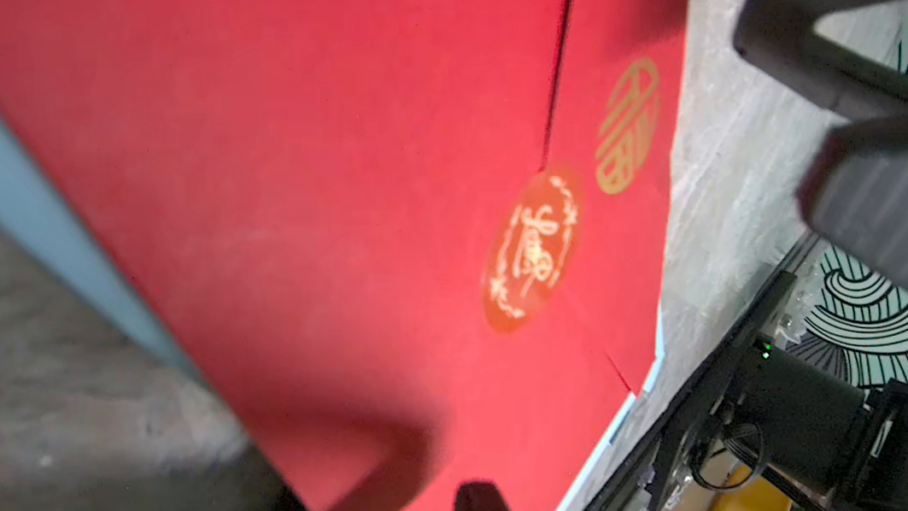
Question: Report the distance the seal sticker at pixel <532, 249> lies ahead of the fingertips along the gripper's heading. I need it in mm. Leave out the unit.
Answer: 38

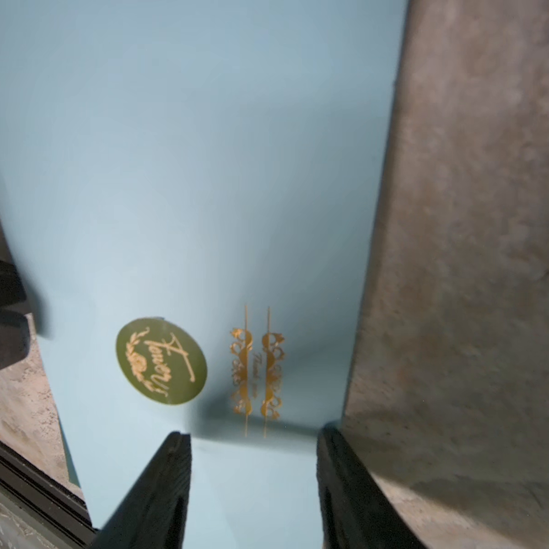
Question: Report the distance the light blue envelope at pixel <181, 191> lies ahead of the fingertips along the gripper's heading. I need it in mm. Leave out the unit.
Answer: 16

